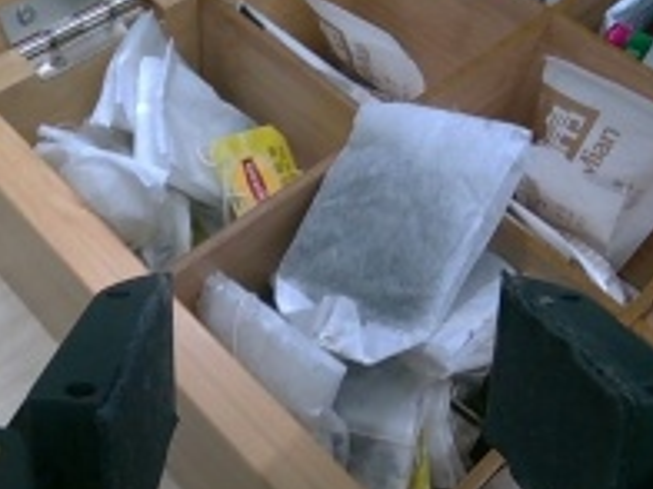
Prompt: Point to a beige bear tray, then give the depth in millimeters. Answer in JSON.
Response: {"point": null, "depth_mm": null}

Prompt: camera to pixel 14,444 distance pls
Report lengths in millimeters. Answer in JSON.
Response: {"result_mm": 66}

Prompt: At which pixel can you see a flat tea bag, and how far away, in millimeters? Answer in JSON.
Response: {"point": [384, 224], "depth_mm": 153}

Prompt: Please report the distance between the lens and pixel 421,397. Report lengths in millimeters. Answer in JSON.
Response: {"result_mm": 154}

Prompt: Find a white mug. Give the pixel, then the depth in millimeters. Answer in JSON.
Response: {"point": null, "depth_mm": null}

